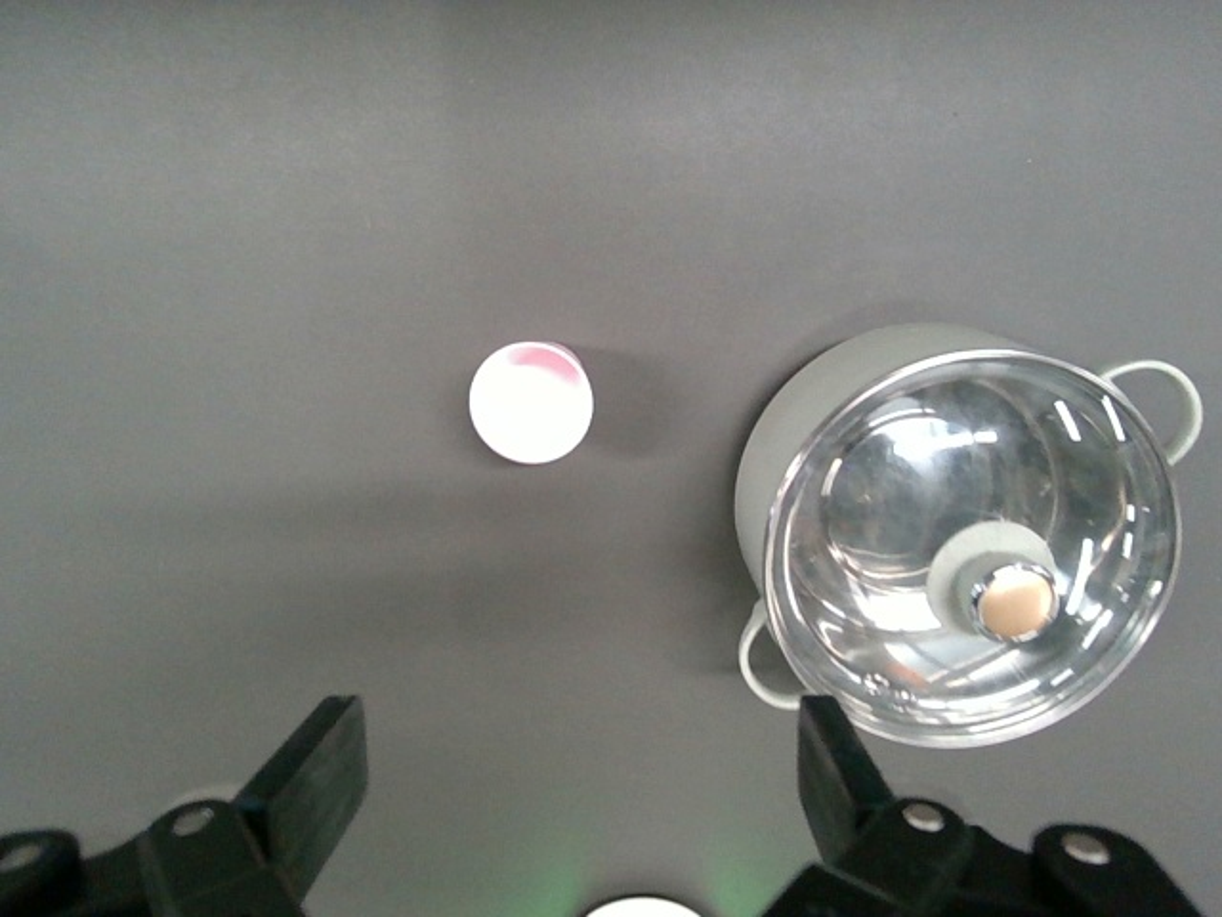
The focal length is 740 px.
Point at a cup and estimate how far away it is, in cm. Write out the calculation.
Position in the image: (531, 402)
Edges: (468, 404), (592, 404)
Span in the image = 592 - 468 = 124 px
True span ~ 7.8 cm
Depth = focal length * true span / span in the image = 740 * 7.8 / 124 = 46.5 cm
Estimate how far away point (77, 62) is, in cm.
48.8
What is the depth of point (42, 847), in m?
0.099
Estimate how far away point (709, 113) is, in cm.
49.1
